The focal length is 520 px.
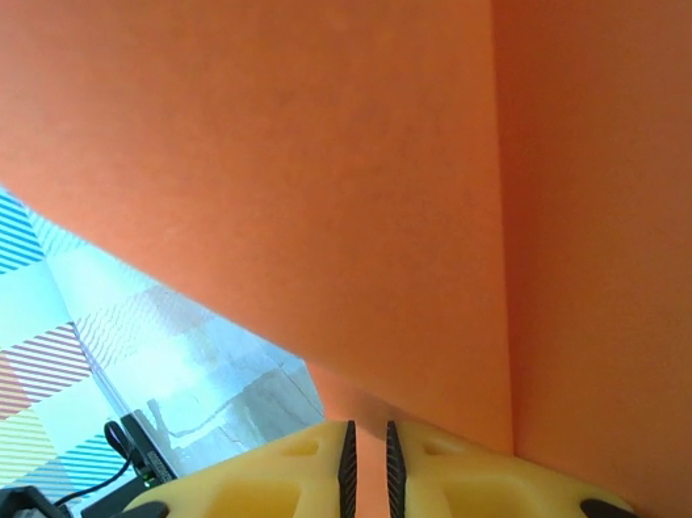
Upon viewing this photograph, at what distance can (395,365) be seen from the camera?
0.077 m

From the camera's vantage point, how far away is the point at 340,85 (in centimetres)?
6.2

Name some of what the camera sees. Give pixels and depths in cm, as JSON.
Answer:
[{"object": "orange paper", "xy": [344, 133], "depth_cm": 6.4}]

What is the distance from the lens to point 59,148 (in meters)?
0.070

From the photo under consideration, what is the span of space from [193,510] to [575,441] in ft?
0.158

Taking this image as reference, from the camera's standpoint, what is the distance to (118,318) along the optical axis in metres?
0.324

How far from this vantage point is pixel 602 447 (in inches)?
2.43

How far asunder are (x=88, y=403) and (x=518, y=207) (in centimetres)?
77.0

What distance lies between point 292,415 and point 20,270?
593mm

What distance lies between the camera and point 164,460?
1.428 ft

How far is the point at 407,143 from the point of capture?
63 mm

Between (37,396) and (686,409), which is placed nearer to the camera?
(686,409)

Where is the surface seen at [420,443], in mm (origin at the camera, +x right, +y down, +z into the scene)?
(11, 28, 79)

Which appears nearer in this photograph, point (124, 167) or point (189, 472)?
point (124, 167)

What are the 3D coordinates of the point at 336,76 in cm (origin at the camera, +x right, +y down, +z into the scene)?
(-0.1, -2.2, 6.2)

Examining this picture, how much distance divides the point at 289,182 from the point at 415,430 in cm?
4.5

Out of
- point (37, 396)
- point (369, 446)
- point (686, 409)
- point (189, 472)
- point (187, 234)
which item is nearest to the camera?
point (686, 409)

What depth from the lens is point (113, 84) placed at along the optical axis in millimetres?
65
